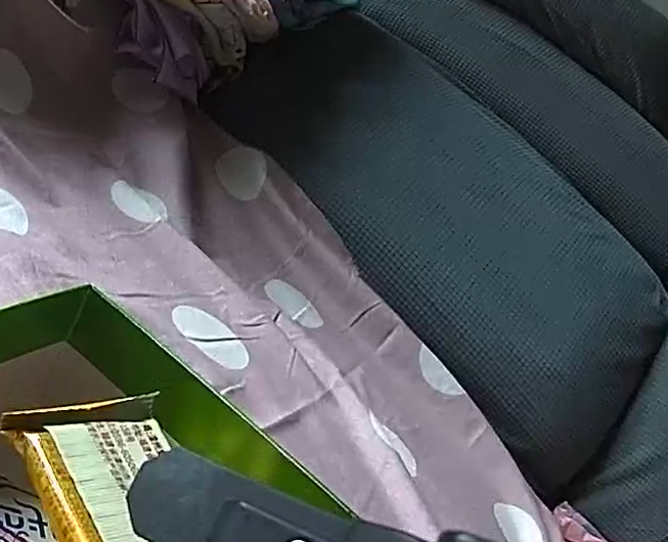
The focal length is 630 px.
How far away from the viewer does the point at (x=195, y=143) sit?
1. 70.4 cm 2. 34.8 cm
1.
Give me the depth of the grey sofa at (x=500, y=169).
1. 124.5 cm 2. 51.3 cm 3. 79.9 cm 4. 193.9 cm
3.
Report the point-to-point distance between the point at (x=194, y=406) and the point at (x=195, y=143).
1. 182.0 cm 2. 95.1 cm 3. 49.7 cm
3.
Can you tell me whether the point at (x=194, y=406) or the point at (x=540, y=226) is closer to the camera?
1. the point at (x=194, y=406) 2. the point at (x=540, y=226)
1.
